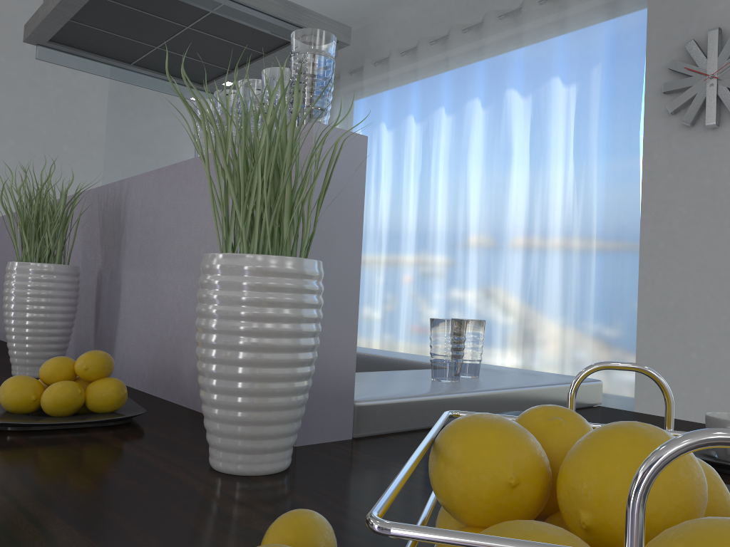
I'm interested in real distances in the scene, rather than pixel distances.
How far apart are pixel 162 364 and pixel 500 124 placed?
360 centimetres

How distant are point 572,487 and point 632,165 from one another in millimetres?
3704

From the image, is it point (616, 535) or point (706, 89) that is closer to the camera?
point (616, 535)

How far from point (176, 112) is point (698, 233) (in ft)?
13.1

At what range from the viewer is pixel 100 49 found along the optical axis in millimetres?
2619

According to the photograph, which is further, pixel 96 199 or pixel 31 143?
pixel 31 143

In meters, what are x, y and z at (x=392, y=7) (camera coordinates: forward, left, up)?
(5.24, -0.23, 2.21)

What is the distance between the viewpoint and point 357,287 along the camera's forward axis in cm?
93

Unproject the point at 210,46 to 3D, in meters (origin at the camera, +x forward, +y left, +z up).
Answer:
(2.53, 0.62, 0.91)

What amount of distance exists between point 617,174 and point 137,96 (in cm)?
363

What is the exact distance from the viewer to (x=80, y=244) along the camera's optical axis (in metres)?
1.62

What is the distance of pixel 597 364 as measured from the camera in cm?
35

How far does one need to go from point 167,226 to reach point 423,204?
3702 millimetres

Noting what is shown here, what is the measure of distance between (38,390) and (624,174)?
3.40m

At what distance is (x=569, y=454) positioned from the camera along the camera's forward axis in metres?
0.25

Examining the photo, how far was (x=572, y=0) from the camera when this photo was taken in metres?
3.91

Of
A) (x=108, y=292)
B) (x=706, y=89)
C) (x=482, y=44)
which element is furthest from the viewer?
(x=482, y=44)

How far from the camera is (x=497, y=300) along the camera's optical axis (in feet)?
14.0

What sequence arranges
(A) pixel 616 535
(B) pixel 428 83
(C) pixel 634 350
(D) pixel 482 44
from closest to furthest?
1. (A) pixel 616 535
2. (C) pixel 634 350
3. (D) pixel 482 44
4. (B) pixel 428 83

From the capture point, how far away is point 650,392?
11.0ft

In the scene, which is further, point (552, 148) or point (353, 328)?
point (552, 148)

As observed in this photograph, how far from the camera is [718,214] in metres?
3.16

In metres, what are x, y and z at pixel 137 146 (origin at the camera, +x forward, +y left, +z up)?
(5.02, 1.80, 1.01)
